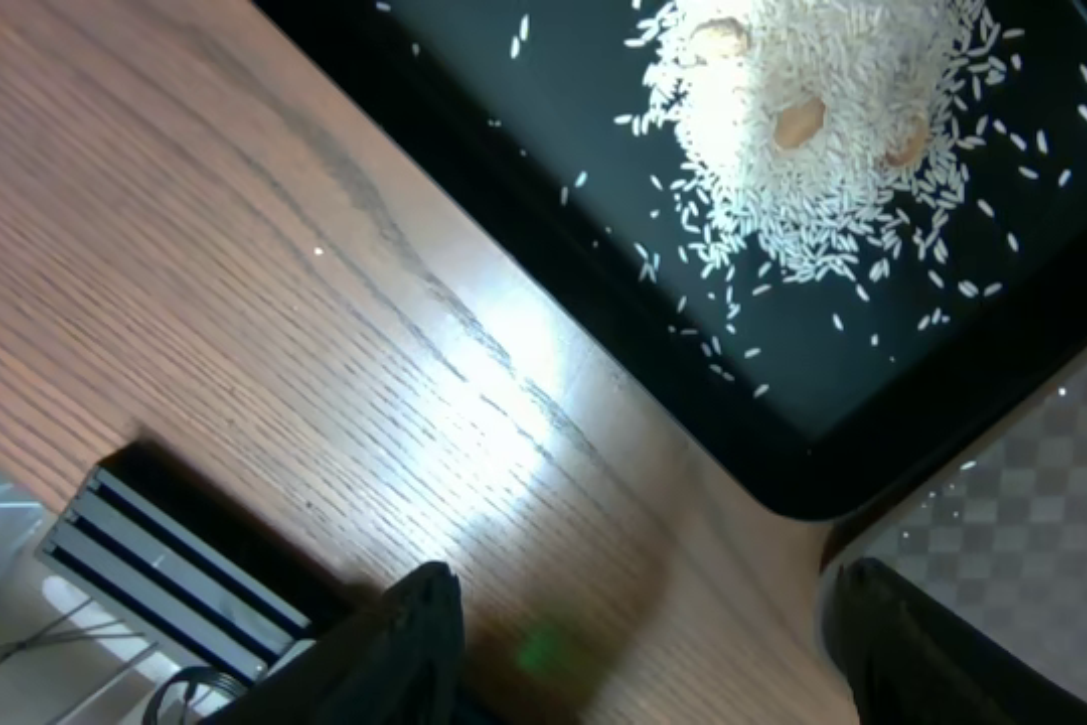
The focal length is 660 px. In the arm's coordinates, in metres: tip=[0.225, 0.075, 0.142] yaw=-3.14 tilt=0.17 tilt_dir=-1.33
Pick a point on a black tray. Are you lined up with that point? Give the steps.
Black tray: at (846, 436)
Where the gripper would land: (658, 338)
Gap right in the image ≈ 0.071 m
Gap up in the image ≈ -0.035 m
Image right, in the arm's axes = (cos(yaw), sin(yaw)) = (cos(-3.14), sin(-3.14)) = (-1.000, -0.002)
Image up, in the arm's axes = (-sin(yaw), cos(yaw)) = (0.002, -1.000)
Move = gap right * image right + gap up * image up = 0.071 * (-1.000, -0.002) + (-0.035) * (0.002, -1.000) = (-0.071, 0.035) m
New position = tip + move = (0.225, 0.075) + (-0.071, 0.035) = (0.154, 0.110) m
Length of the move = sqrt((-0.071)^2 + 0.035^2) = 0.079 m
Lined up (within 0.02 m)? 0.079 >= 0.02, so no
